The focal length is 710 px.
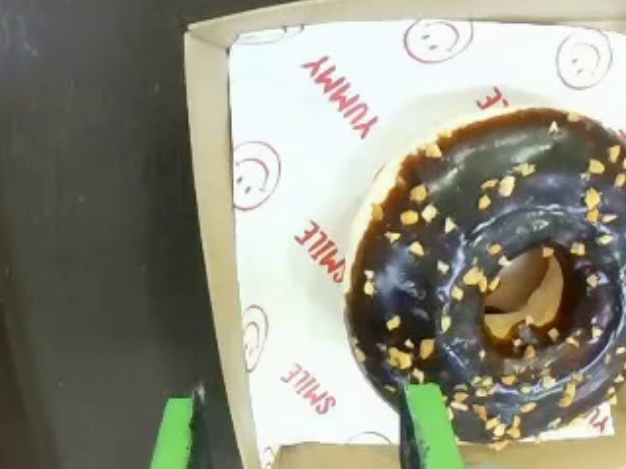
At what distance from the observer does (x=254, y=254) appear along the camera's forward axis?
18.4 centimetres

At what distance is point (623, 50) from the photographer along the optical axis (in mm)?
172

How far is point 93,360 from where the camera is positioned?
0.684ft

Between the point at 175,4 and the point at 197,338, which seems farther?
the point at 197,338

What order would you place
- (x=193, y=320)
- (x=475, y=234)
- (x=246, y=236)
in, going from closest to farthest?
(x=475, y=234) < (x=246, y=236) < (x=193, y=320)

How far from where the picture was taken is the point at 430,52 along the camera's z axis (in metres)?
0.167

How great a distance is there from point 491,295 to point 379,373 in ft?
0.123

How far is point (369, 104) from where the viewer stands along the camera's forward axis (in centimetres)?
16.9

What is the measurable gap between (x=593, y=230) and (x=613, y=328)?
33 mm

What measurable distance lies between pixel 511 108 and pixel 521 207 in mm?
29

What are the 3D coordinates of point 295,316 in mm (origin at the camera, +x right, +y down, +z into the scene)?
(-5, 22, 192)

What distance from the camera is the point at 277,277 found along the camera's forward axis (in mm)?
187

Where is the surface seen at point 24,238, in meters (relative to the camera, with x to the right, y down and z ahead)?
(-0.082, 0.001, 0.191)

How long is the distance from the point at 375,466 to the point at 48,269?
0.374 feet

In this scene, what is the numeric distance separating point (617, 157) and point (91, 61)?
5.27 inches

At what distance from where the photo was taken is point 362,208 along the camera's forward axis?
6.94 inches

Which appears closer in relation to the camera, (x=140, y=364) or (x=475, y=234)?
(x=475, y=234)

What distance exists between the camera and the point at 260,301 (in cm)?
19.0

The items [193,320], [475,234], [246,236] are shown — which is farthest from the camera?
[193,320]

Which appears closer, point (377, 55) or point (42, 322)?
point (377, 55)

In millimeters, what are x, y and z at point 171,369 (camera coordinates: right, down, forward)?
(-43, 42, 213)

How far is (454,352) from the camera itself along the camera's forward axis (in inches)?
6.74
